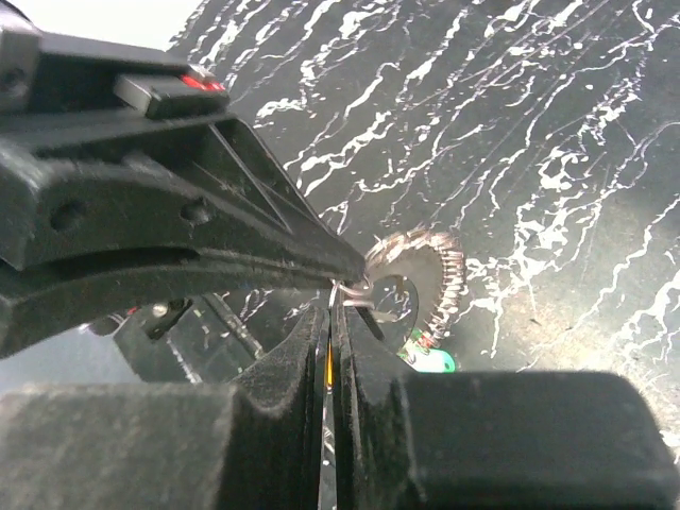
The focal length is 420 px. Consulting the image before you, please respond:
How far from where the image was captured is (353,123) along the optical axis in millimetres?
477

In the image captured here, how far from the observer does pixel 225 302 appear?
0.477 m

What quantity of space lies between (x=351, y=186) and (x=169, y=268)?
35.1 cm

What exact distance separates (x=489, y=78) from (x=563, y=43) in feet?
0.250

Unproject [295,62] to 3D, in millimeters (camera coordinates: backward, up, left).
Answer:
(-531, 251, 57)

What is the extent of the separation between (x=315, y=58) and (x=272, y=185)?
41.9 cm

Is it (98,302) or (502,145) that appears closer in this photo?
(98,302)

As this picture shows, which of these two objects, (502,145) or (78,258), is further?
(502,145)

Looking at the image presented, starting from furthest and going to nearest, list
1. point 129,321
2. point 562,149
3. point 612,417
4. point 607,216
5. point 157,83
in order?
point 129,321, point 562,149, point 607,216, point 157,83, point 612,417

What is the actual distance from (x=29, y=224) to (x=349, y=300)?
0.110 m

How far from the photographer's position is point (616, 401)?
33mm

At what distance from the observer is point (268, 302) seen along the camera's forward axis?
1.497ft

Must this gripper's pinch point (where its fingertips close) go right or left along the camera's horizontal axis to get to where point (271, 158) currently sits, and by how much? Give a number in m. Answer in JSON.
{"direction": "left", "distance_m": 0.019}

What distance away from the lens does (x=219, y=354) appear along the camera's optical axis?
1.524ft

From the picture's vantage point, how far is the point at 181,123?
0.410ft

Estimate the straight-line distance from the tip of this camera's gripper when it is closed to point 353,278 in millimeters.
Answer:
24

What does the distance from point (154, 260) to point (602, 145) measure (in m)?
0.404

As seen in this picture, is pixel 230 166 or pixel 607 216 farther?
pixel 607 216

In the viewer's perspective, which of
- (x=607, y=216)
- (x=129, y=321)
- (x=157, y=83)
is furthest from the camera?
(x=129, y=321)

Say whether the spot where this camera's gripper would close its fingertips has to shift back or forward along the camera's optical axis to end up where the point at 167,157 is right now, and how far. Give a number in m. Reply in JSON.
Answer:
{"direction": "back", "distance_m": 0.022}

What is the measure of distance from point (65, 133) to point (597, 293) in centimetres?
38.3

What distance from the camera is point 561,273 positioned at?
0.363 m

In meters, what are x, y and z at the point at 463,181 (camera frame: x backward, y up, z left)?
(-0.414, 0.077, -0.122)

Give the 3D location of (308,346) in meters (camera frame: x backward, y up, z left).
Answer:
(-0.103, -0.022, 0.008)

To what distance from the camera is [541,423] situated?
3.2 cm

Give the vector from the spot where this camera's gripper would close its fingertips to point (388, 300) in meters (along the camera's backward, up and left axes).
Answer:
(-0.261, -0.024, -0.055)

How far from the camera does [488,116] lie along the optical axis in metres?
0.422
